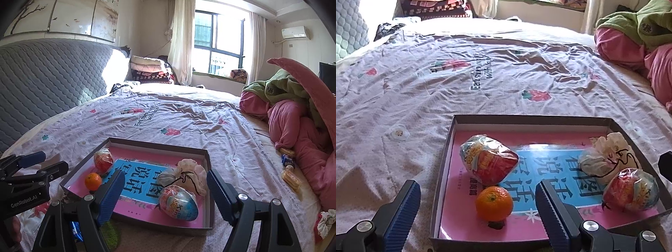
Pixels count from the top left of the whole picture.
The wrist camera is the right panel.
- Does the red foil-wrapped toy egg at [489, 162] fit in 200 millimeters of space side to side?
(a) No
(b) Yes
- (b)
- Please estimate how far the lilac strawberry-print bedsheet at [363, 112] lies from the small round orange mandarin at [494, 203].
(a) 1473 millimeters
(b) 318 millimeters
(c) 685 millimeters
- (b)
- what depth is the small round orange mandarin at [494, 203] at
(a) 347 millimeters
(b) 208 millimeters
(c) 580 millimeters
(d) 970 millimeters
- (b)
